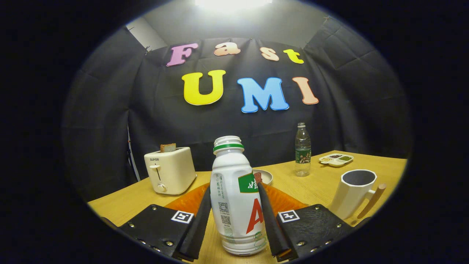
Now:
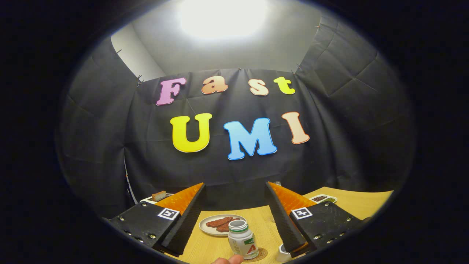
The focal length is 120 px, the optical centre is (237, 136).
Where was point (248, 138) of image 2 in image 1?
[262, 93]
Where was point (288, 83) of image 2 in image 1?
[297, 54]
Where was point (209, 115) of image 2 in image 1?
[223, 71]
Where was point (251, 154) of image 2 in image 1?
[264, 108]
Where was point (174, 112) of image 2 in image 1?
[185, 71]
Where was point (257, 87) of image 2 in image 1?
[268, 54]
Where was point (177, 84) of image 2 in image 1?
[189, 48]
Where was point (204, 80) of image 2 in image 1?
[216, 45]
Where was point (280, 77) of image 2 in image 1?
[289, 49]
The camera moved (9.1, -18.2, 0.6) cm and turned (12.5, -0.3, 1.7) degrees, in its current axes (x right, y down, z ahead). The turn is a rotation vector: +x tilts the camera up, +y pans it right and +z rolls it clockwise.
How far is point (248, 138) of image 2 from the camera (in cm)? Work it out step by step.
In image 1: (262, 93)
Lens distortion: too large to triangulate
Estimated depth ≈ 82.7 cm
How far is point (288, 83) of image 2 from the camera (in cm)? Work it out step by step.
In image 1: (297, 54)
Lens distortion: too large to triangulate
Estimated depth ≈ 108.8 cm
